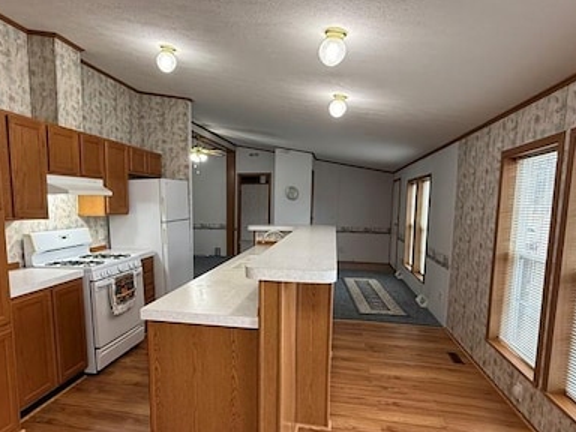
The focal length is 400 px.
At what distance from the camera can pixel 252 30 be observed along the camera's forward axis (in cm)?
242

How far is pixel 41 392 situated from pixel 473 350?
12.2 ft

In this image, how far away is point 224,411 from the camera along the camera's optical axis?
1.94 m

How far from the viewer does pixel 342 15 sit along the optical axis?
6.73 feet

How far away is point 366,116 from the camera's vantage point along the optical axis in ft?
14.2

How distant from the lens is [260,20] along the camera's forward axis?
89.0 inches

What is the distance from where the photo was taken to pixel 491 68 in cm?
254

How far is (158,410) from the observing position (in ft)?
6.50

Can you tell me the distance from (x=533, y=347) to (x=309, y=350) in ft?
5.39

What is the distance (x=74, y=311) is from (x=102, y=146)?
5.37 feet

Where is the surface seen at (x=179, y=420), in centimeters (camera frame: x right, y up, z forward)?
(-57, -107, 197)

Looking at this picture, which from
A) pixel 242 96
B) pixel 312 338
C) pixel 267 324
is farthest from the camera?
pixel 242 96

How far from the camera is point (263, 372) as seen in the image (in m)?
1.81

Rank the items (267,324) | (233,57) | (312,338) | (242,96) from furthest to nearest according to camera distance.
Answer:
(242,96) → (233,57) → (312,338) → (267,324)

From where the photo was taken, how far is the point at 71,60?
3465mm

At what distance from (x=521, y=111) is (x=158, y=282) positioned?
12.1 ft

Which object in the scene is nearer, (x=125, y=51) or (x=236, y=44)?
(x=236, y=44)

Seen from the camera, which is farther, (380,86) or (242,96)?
(242,96)

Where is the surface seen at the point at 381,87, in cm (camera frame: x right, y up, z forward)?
(66, 92, 317)

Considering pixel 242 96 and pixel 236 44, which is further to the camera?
pixel 242 96

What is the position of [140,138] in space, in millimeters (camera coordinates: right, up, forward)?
(-1914, 970, 5125)

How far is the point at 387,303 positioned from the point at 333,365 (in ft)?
8.47

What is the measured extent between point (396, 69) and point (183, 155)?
3158 millimetres
